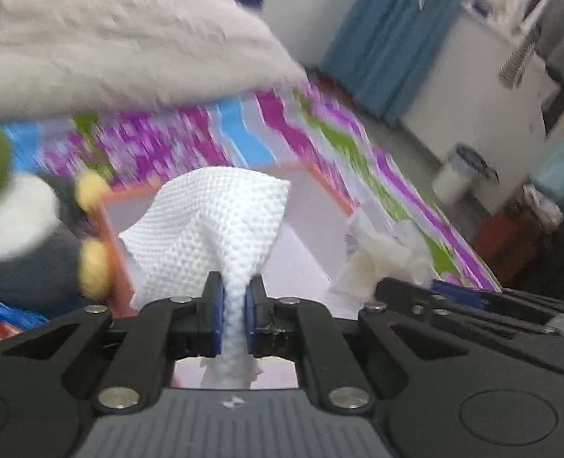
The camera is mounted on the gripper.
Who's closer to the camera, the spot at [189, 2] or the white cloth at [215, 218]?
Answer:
the white cloth at [215, 218]
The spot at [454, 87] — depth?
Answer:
82 inches
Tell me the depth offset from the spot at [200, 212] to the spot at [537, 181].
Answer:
36 inches
